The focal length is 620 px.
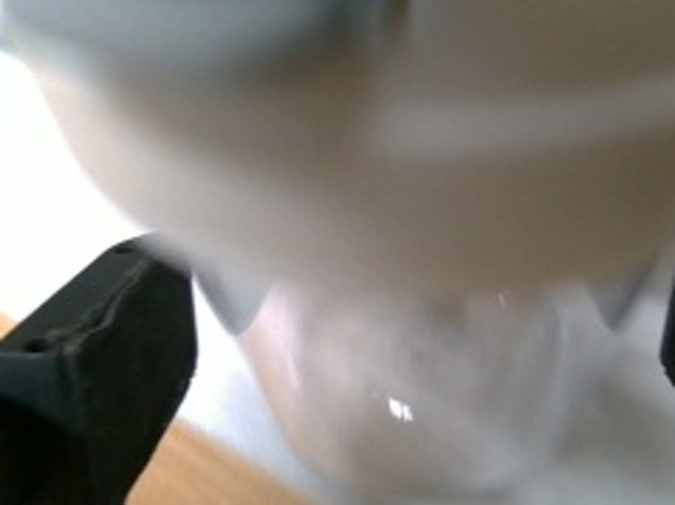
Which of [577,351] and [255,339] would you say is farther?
[255,339]

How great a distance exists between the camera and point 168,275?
0.091 metres

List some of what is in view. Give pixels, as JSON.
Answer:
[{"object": "cup", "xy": [419, 162]}]

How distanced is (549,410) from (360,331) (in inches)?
1.70

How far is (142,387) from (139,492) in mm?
77

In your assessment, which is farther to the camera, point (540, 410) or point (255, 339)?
point (255, 339)

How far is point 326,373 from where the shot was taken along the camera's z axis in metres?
0.134

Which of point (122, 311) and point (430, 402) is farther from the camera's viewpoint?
point (430, 402)

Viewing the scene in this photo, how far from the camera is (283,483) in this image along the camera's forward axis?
0.142m

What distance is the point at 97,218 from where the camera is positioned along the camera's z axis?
0.594ft

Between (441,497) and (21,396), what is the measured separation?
0.083 m

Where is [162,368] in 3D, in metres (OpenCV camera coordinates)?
(-0.024, 0.016, 0.088)

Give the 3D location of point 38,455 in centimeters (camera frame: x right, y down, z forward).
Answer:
(-3.3, 2.3, 7.1)

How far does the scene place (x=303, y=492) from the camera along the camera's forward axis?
139mm

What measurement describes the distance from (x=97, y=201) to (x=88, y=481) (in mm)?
128

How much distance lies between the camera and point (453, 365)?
12.6cm

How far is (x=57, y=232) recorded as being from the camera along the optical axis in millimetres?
179

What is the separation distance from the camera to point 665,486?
0.117 metres
